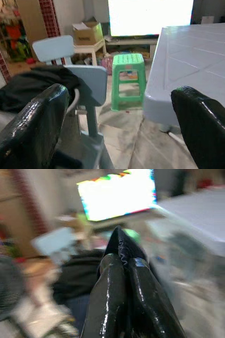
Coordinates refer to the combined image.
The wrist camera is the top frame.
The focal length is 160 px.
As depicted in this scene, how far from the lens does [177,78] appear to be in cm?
30.4

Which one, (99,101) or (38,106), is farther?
(99,101)

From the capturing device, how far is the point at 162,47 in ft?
1.686

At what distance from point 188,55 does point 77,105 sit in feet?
1.191

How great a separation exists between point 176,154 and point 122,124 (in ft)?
1.382

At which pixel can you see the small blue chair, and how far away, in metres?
[92,91], 0.683 metres

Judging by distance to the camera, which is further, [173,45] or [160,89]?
[173,45]

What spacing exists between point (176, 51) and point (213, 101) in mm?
421

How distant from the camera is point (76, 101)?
1.748ft

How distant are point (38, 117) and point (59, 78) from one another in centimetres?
55.1

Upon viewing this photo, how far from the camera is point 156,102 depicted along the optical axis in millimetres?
244

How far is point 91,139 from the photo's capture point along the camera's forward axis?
2.600 feet

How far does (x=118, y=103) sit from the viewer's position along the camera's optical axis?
1.391 metres

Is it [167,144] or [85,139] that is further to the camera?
[167,144]

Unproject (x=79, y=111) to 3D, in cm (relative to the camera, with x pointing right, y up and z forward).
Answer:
(-11.2, -9.2, 53.7)

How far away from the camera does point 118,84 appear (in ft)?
4.311

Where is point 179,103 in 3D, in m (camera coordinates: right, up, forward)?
(0.040, -0.011, 0.096)

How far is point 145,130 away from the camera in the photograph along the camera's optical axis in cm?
119.6
